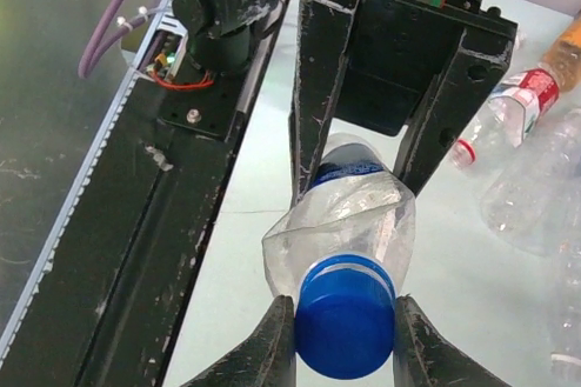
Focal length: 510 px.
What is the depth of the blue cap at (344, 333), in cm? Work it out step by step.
True span ≈ 3.5 cm
Edge pixels: (344, 254), (344, 379)
Span in the image = 379 − 254 = 125 px
Depth = focal length × true span ÷ span in the image = 510 × 3.5 ÷ 125 = 14.3 cm
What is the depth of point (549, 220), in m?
0.56
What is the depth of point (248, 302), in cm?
47.1
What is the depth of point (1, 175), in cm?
46.1
